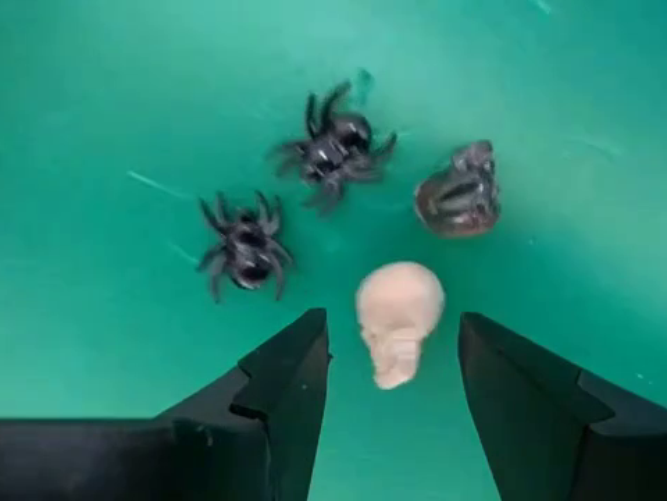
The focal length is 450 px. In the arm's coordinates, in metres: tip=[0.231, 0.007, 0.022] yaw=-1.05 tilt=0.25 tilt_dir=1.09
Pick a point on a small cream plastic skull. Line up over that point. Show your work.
Small cream plastic skull: pixel (398, 320)
Where the gripper would land: (398, 328)
Offset right in the picture: about 0.000 m
Offset up in the picture: about 0.004 m
Picture right, in the arm's axes = (cos(yaw), sin(yaw)) = (cos(-1.05), sin(-1.05)) = (0.498, -0.867)
Picture up, in the arm's axes = (-sin(yaw), cos(yaw)) = (0.867, 0.498)
Move = offset right * picture right + offset up * picture up = 0.000 * (0.498, -0.867) + 0.004 * (0.867, 0.498) = (0.003, 0.002) m
Target = tip + move = (0.231, 0.007) + (0.003, 0.002) = (0.234, 0.009) m
Length of the move = sqrt(0.003^2 + 0.002^2) = 0.004 m
Lined up before the move (within 0.02 m)? 0.004 < 0.02, so yes
